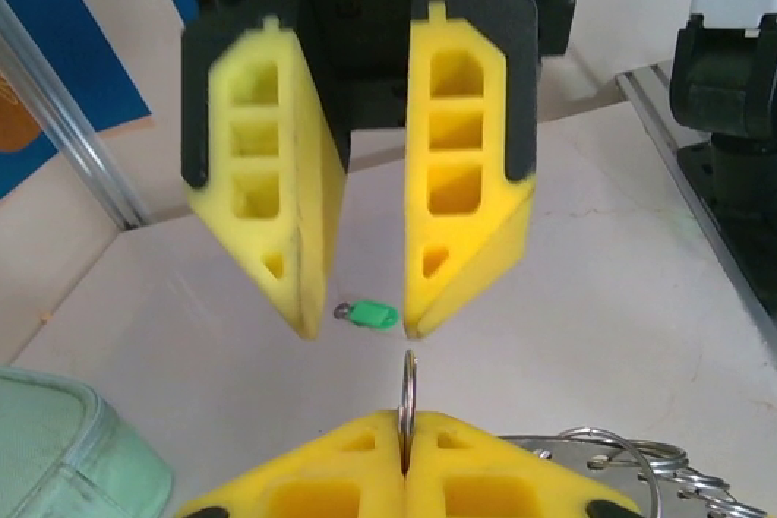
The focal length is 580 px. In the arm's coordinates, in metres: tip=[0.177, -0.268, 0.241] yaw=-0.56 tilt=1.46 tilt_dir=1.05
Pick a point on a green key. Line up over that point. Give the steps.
Green key: pixel (368, 315)
Where the gripper would land: below the picture
Gap right in the picture ~ -0.113 m
Gap up in the picture ~ 0.309 m
Picture right, in the arm's axes = (cos(yaw), sin(yaw)) = (cos(-0.56), sin(-0.56)) = (0.847, -0.531)
Picture up, in the arm's axes = (-sin(yaw), cos(yaw)) = (0.531, 0.847)
Move = gap right * picture right + gap up * picture up = -0.113 * (0.847, -0.531) + 0.309 * (0.531, 0.847) = (0.068, 0.322) m
Target = tip + move = (0.177, -0.268) + (0.068, 0.322) = (0.245, 0.054) m
Distance to move = sqrt(0.068**2 + 0.322**2) = 0.329 m
Lined up before moving (within 0.02 m)? 0.329 >= 0.02, so no
